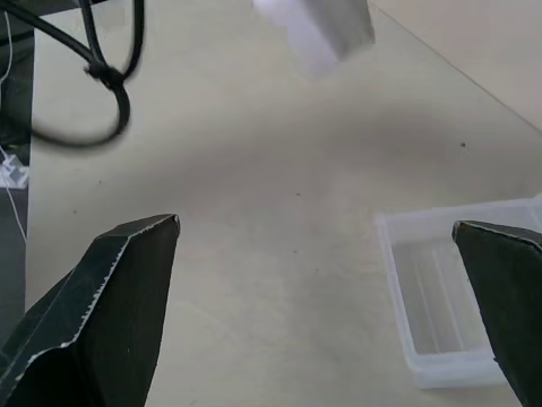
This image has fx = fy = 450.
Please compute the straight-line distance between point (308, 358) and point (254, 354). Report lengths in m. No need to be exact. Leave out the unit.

0.03

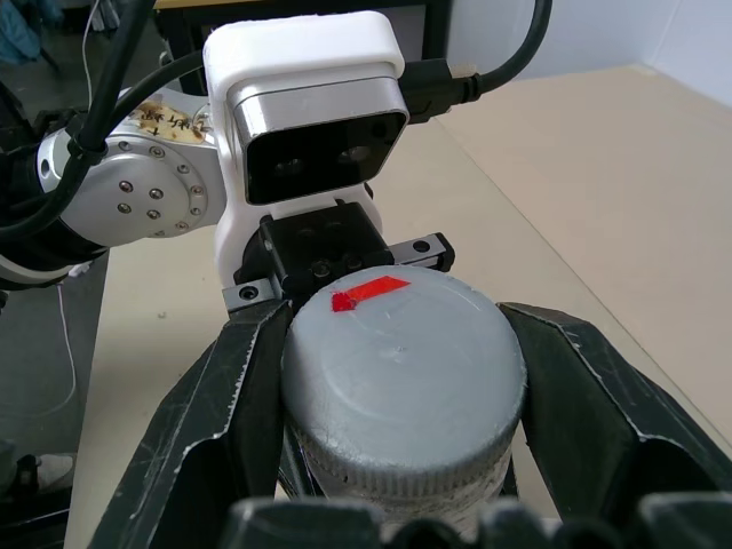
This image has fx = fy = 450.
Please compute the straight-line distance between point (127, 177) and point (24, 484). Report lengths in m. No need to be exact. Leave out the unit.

0.99

